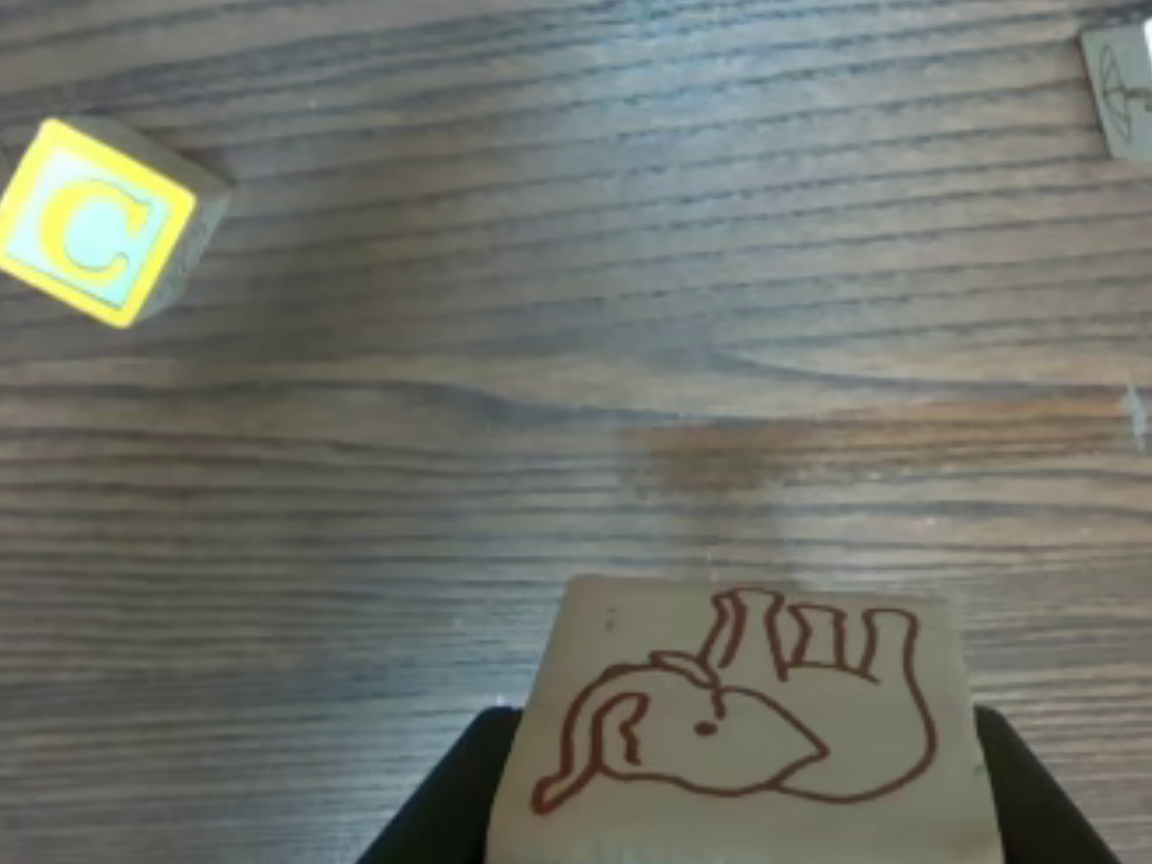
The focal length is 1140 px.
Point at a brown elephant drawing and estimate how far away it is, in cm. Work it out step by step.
Pixel: (772, 715)
Opposite edges: (572, 703), (918, 691)
Apparent size = √((918 - 572)² + (703 - 691)²) = 346 px
True size ≈ 2.4 cm
Depth = focal length · true size / apparent size = 1140 · 2.4 / 346 = 7.9 cm
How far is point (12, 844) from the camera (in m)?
0.26
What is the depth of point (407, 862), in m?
0.07
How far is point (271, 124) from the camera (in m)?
0.24
